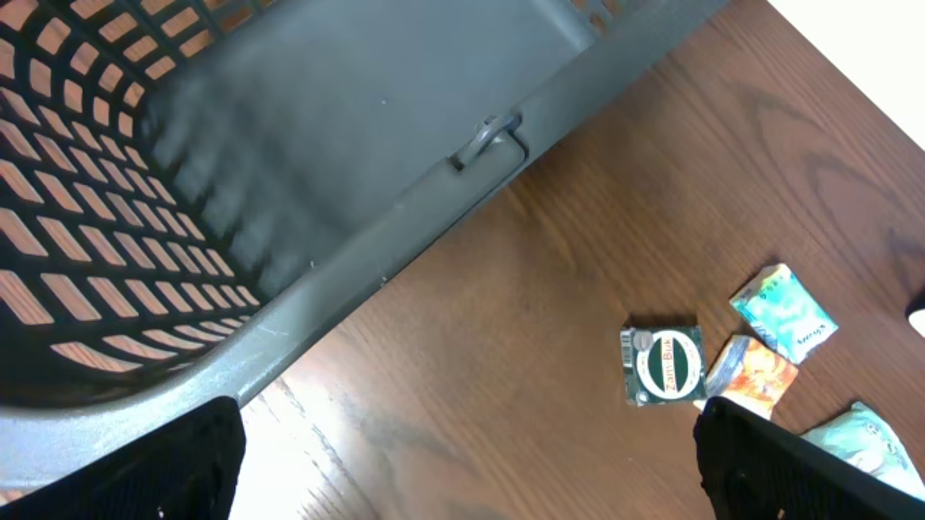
The grey basket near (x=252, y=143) is located 342mm from the end effector's fingertips.
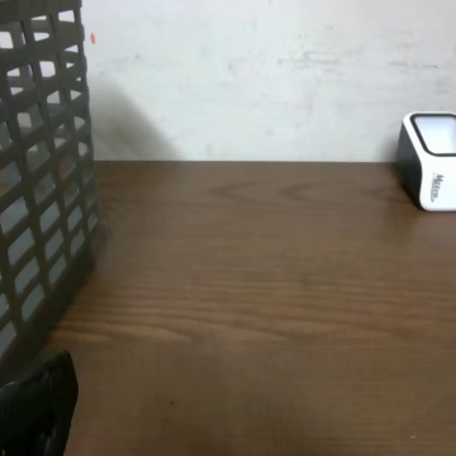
The white barcode scanner is located 440mm from the end effector's fingertips.
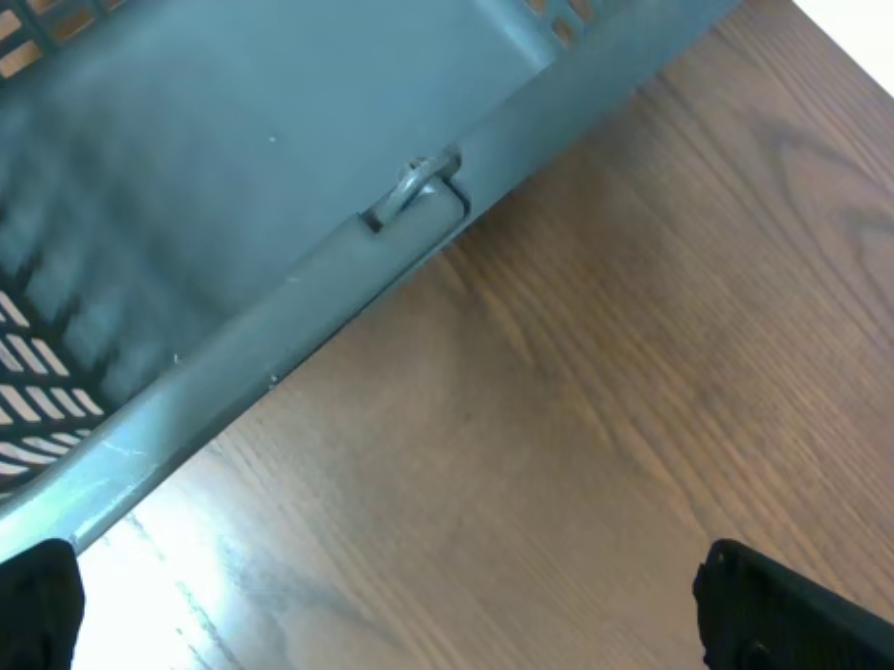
The grey plastic basket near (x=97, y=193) is located 367mm from the end effector's fingertips.
